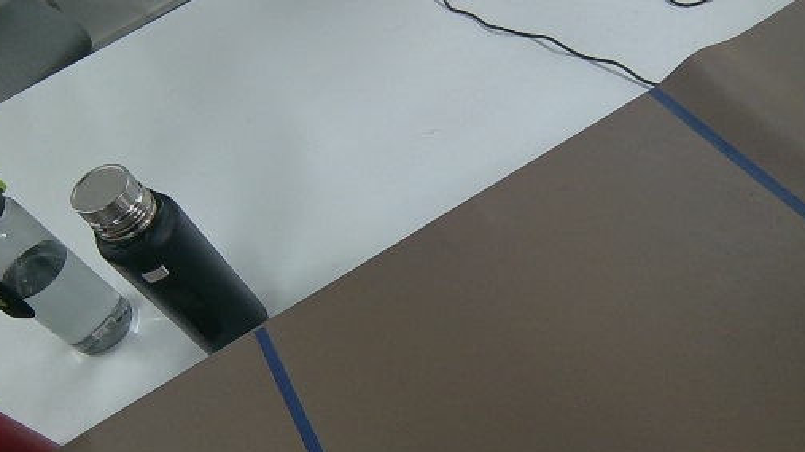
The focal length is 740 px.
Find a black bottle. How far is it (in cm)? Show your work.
Pixel: (147, 237)
Endpoints: (136, 286), (194, 228)
Span in the image = sqrt((194 - 136)^2 + (286 - 228)^2) = 82 px
Actual span: about 6.5 cm
Depth = focal length * actual span / span in the image = 740 * 6.5 / 82 = 58.7 cm
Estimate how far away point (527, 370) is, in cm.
53.6
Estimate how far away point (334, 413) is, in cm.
55.0
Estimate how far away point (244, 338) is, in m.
0.605
